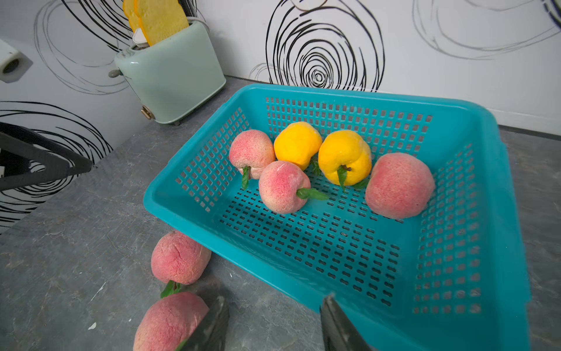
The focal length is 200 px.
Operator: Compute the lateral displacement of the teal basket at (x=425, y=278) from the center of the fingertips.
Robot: 6.0 inches to the right
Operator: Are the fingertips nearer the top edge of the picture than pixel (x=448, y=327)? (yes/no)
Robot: Yes
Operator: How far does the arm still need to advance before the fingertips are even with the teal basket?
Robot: Roughly 2.9 inches
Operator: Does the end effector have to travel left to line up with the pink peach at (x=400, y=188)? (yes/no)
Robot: No
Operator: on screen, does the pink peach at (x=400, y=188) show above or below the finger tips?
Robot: Above
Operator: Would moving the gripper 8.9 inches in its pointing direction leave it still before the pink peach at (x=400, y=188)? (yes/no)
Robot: No
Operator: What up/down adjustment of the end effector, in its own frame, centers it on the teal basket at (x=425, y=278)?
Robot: 3.5 inches down
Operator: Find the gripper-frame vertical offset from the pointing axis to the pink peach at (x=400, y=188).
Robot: 1.0 inches down
